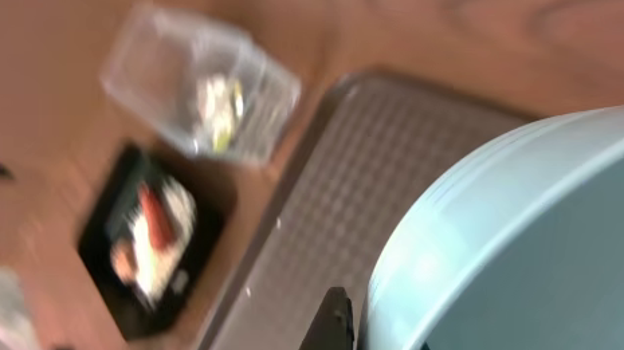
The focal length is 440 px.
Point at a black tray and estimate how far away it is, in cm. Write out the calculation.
Pixel: (142, 319)
Endpoints: (110, 313), (179, 175)
Size in pixels = √((179 − 110)² + (313 − 175)²) = 154 px
Actual size ≈ 19.5 cm
Depth = focal length × actual size ÷ size in pixels = 440 × 19.5 ÷ 154 = 55.7 cm
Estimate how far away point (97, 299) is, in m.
0.648
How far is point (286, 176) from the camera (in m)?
0.471
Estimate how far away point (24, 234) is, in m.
0.891
